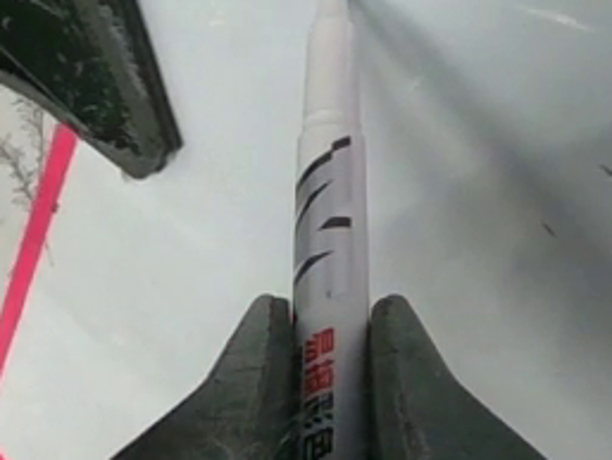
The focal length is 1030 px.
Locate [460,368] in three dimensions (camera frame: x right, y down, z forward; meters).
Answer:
(0.030, 0.027, 0.200)

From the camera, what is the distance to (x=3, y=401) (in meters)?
0.32

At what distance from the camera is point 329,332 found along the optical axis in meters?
0.13

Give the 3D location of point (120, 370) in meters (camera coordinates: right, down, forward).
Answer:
(-0.048, 0.036, 0.268)

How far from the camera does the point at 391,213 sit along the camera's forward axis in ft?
0.63

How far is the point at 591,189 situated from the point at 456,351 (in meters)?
0.05

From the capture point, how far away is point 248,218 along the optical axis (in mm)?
212

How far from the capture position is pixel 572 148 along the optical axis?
16.1 centimetres

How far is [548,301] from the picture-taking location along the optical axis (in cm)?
18.0

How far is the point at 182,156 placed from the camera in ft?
0.71

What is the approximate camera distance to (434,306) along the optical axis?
0.645 ft

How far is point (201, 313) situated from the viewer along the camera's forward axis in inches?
9.28

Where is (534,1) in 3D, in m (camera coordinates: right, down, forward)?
(0.034, -0.034, 0.150)
